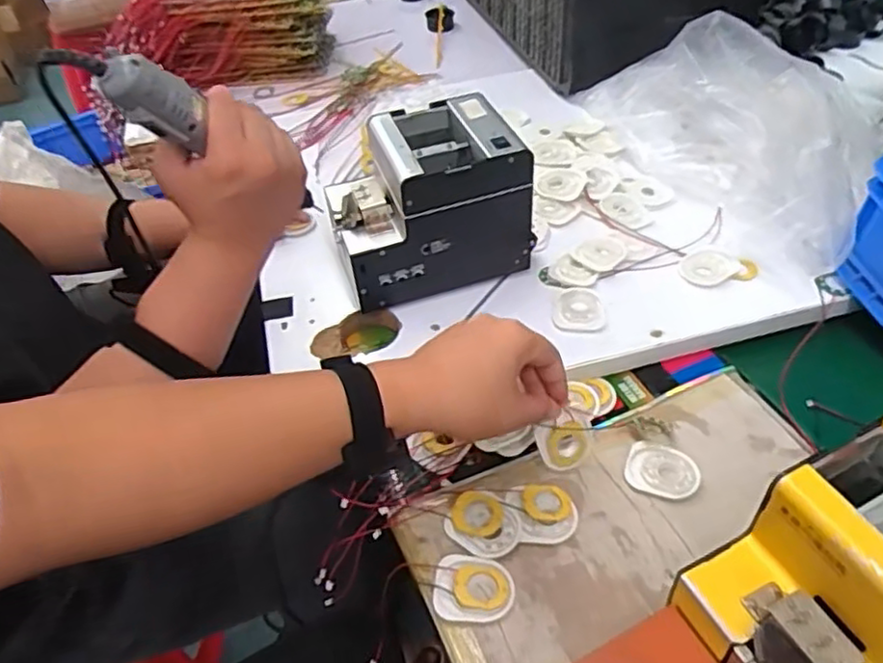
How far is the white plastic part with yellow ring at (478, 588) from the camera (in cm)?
48.4
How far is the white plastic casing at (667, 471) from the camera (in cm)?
55.2
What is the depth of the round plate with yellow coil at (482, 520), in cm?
51.8
